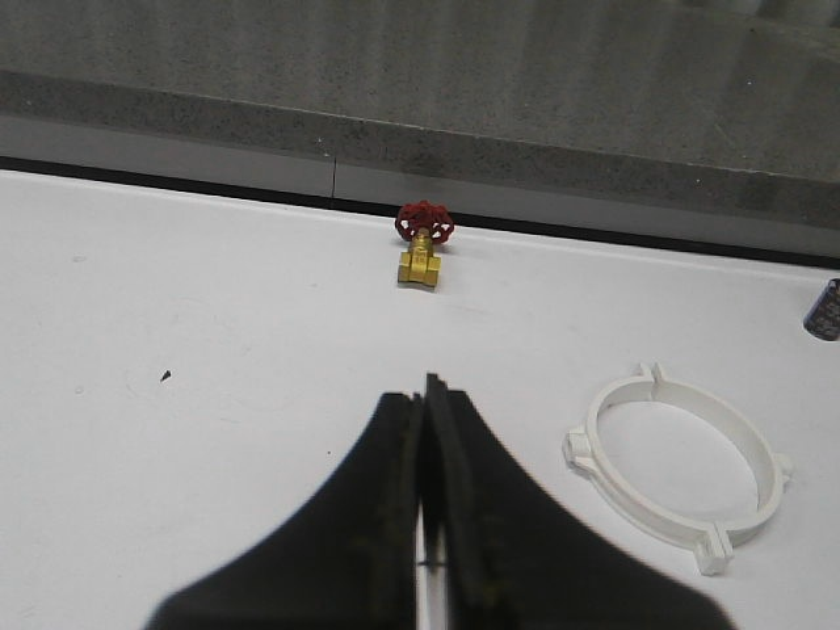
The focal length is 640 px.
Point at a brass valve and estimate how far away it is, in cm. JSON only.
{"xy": [418, 263], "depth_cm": 53.1}
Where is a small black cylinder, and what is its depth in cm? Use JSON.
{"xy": [820, 322], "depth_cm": 53.9}
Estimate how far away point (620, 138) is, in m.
0.585
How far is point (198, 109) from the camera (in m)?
0.558
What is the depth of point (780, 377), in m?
0.506
